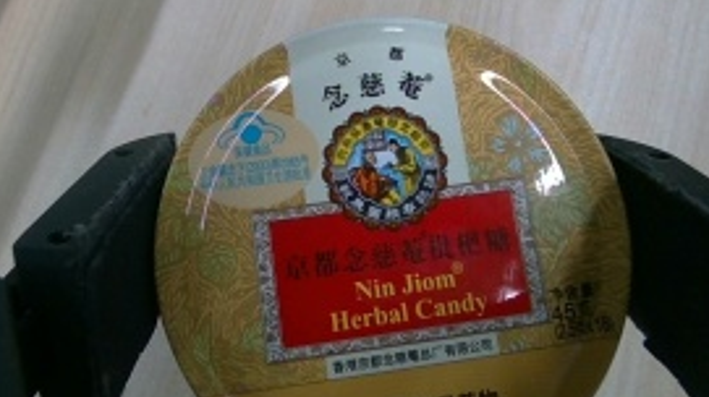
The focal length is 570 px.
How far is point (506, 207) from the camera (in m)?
0.08
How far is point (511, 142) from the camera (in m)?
0.08
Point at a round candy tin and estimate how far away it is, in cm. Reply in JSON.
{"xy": [391, 249], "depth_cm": 7.8}
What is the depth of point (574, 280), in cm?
7.9
